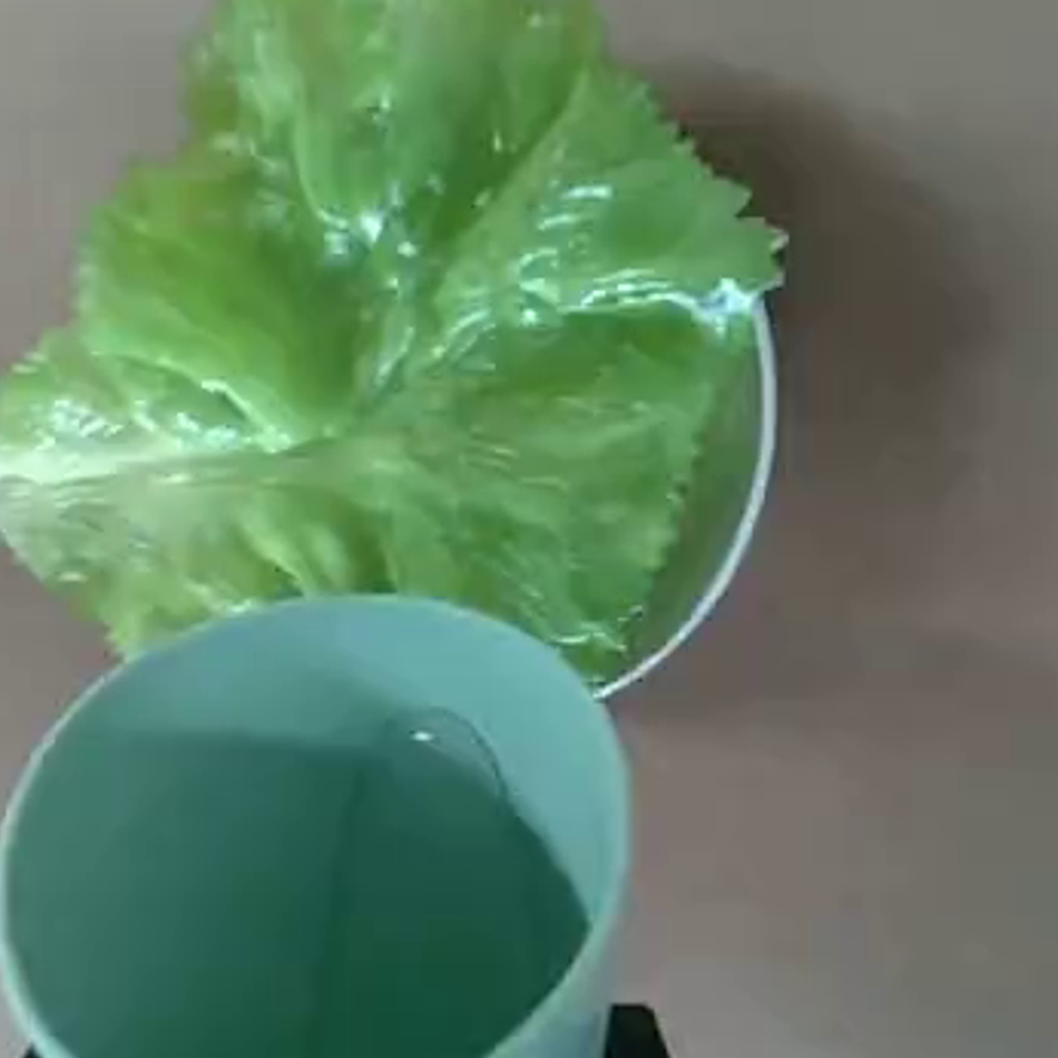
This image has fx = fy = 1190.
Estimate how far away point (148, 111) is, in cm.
27.6
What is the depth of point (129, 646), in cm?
24.8
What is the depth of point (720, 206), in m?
0.17
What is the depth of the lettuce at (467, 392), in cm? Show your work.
Physical size ≈ 12.3 cm
Edge pixels: (117, 190), (742, 551)
Apparent size = sqrt((742 - 117)^2 + (551 - 190)^2) = 722 px
Depth = focal length * physical size / apparent size = 1190 * 12.3 / 722 = 20.3 cm
